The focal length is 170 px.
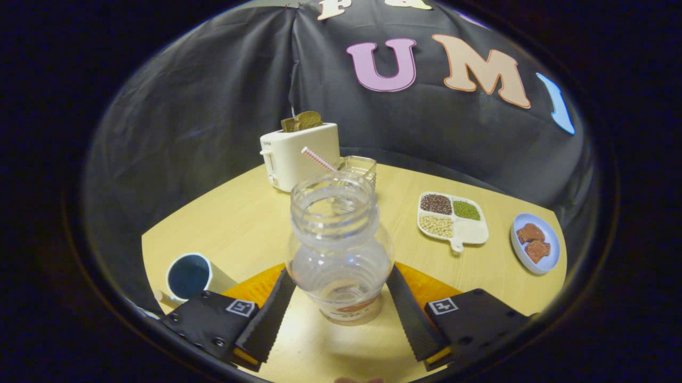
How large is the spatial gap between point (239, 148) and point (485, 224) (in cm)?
95.6

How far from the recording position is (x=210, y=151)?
581 mm

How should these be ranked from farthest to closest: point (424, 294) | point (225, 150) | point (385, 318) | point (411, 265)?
1. point (225, 150)
2. point (411, 265)
3. point (385, 318)
4. point (424, 294)

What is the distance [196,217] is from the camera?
0.401 meters

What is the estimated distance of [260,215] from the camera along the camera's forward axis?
1.236 ft

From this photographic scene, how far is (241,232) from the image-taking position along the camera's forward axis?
1.096 ft

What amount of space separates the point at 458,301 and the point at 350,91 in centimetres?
82.6

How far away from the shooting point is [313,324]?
0.167m

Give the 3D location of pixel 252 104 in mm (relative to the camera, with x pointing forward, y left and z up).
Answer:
(649, 457, 530)

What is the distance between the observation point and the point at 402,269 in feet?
0.408

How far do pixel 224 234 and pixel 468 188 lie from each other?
0.624 meters

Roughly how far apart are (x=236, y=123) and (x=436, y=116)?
84.6 centimetres

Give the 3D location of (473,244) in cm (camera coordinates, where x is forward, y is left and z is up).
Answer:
(23.2, -22.1, -9.1)

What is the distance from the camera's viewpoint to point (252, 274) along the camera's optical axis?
241 mm

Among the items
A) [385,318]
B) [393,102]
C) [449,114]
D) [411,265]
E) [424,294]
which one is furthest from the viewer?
[393,102]

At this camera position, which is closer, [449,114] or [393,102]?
[449,114]

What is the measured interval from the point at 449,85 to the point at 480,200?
1.456ft

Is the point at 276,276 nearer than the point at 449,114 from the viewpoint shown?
Yes

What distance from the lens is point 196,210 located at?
1.434 feet

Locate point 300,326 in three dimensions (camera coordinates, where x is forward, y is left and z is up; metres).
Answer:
(0.163, 0.059, -0.194)

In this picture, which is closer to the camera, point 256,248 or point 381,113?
point 256,248

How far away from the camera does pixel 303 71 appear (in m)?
0.675

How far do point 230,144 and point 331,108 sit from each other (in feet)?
1.712
